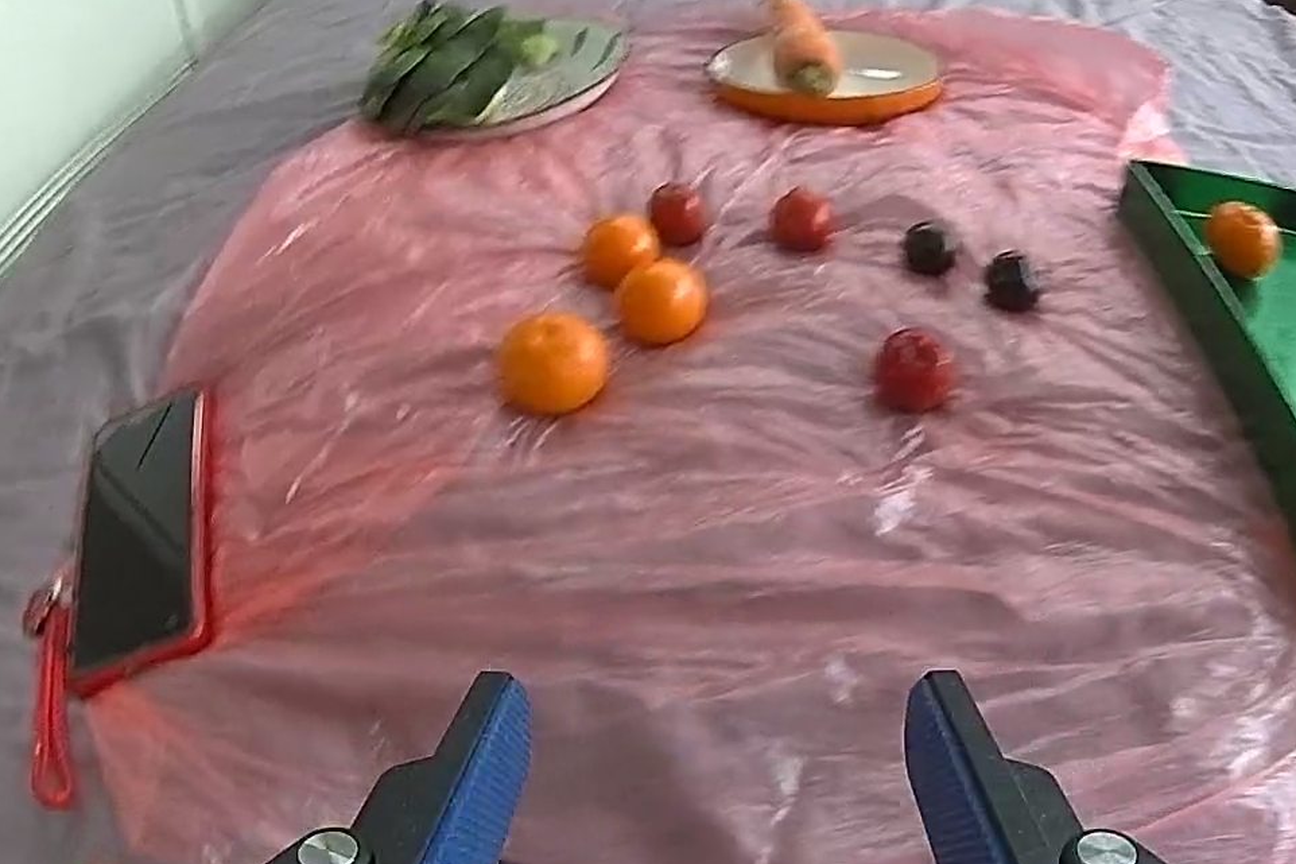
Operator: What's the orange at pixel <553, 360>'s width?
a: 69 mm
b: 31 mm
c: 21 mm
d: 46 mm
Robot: d
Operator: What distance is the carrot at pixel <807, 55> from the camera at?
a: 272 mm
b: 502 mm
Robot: b
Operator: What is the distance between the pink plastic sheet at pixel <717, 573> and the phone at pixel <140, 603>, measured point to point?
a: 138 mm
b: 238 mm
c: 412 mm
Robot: b
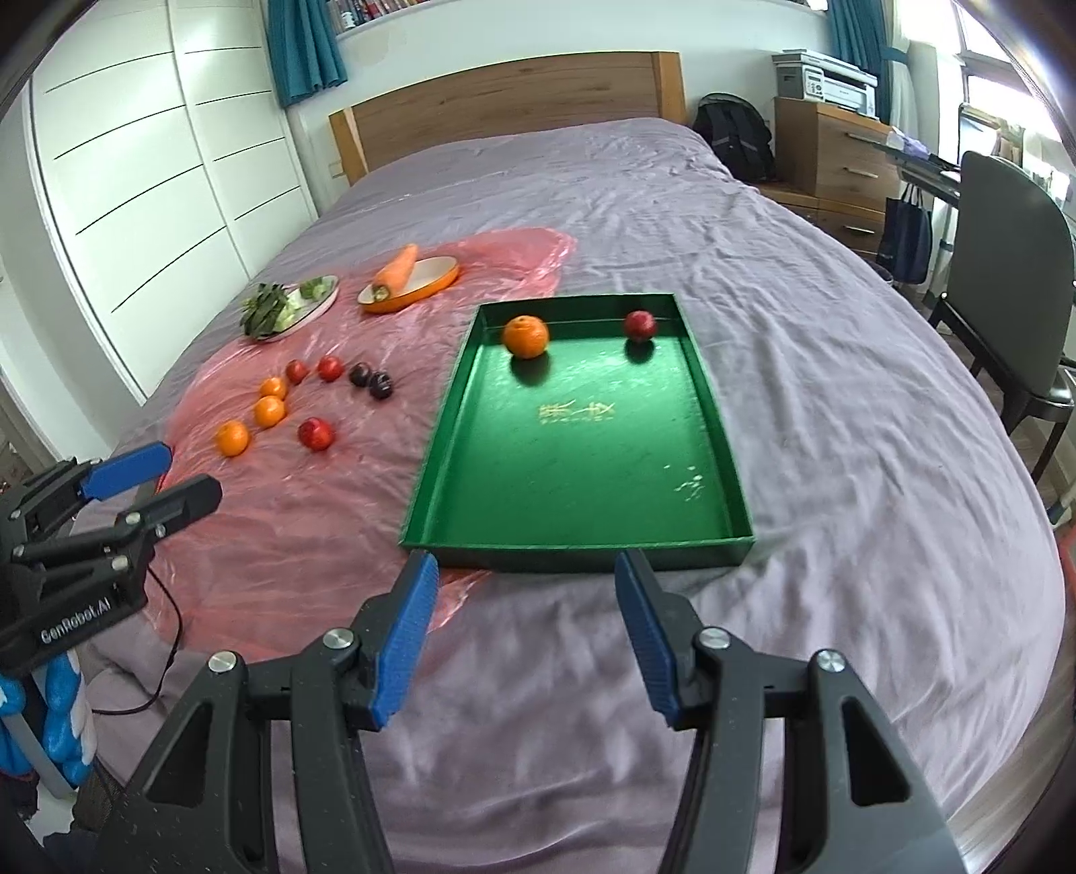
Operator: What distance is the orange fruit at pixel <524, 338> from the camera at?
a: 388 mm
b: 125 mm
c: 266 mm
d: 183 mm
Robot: a
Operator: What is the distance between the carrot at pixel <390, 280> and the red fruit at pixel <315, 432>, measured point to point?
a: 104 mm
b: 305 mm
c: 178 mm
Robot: b
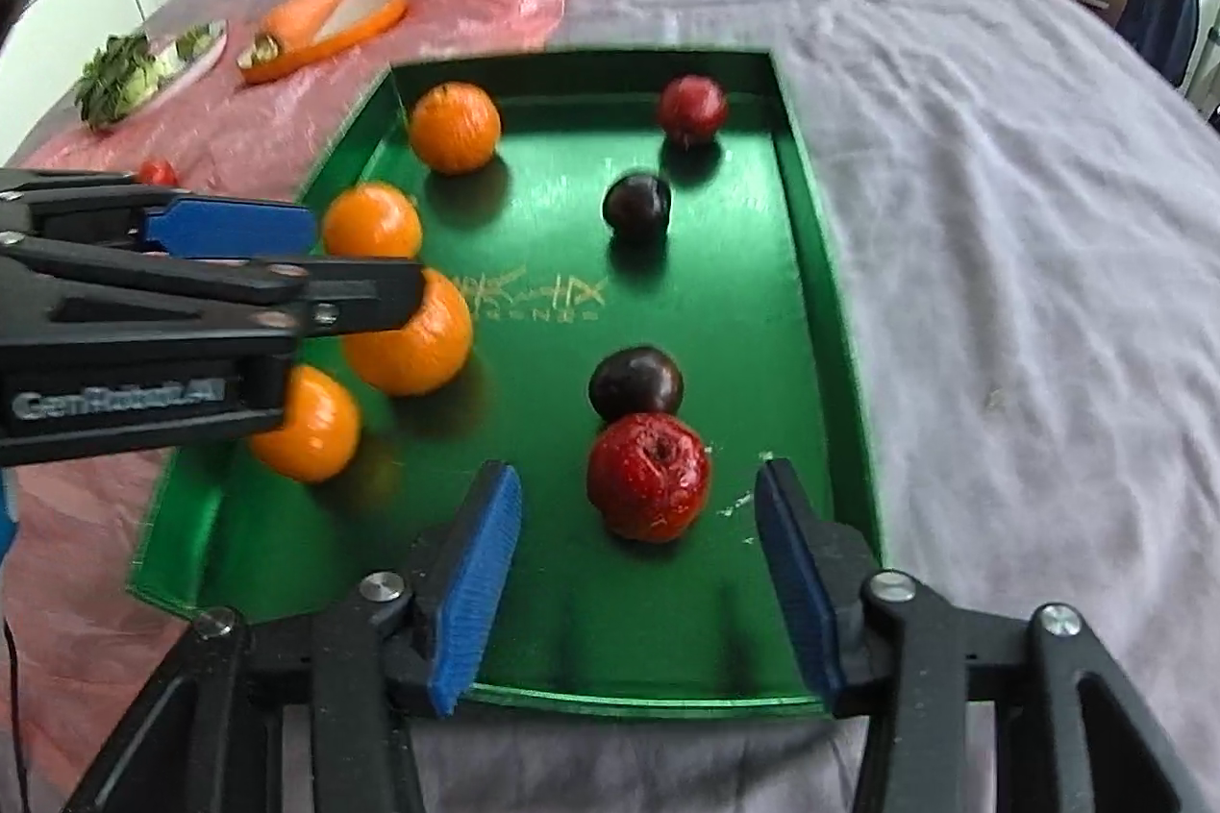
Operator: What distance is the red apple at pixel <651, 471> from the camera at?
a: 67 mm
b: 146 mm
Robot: b
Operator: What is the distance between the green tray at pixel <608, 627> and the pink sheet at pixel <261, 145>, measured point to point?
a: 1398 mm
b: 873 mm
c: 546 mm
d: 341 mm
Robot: d
